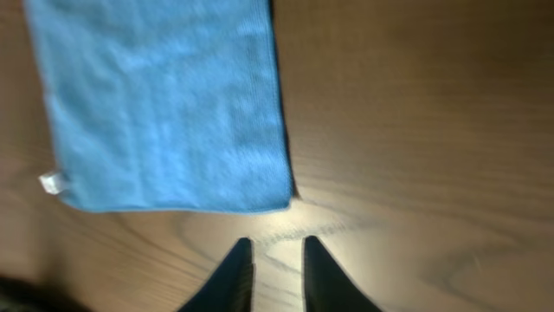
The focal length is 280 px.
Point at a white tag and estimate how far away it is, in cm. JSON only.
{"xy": [50, 178], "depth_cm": 35.2}
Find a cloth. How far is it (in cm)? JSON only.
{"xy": [158, 70], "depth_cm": 26.3}
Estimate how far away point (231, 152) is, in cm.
24.3
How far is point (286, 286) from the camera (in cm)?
24.5
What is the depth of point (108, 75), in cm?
29.2
